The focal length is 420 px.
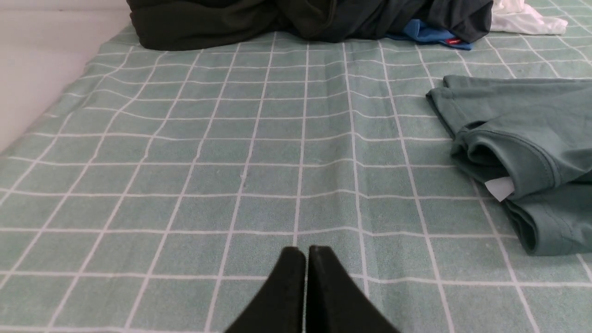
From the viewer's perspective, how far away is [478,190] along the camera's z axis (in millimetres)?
329

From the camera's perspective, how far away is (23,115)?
1.539 feet

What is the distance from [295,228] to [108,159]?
0.192 m

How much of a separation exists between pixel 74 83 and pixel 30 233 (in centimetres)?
23.9

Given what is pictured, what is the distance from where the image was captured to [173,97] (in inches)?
18.39

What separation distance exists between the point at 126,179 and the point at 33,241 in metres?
0.083

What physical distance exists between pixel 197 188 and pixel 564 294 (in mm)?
267

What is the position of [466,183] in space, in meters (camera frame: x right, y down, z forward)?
(0.135, 0.010, 0.335)

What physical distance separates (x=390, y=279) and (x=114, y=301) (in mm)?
175

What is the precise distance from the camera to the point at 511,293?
25.6cm

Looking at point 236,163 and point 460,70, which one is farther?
point 460,70

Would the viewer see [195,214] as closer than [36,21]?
Yes

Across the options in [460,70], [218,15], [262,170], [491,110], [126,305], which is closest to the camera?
[126,305]

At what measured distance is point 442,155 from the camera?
0.366 m

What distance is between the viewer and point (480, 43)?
1.803 feet

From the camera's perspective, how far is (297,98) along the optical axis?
1.498 feet

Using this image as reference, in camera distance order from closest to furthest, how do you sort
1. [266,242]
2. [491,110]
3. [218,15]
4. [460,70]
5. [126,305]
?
[126,305]
[266,242]
[491,110]
[460,70]
[218,15]

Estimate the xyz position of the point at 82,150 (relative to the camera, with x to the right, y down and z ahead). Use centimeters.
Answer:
(-20.0, -2.0, 39.1)

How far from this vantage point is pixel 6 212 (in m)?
0.330

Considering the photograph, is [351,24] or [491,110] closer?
[491,110]

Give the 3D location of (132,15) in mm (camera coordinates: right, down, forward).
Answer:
(-226, -214, 575)

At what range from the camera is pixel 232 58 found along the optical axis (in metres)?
0.542

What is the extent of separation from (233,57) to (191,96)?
10.9cm
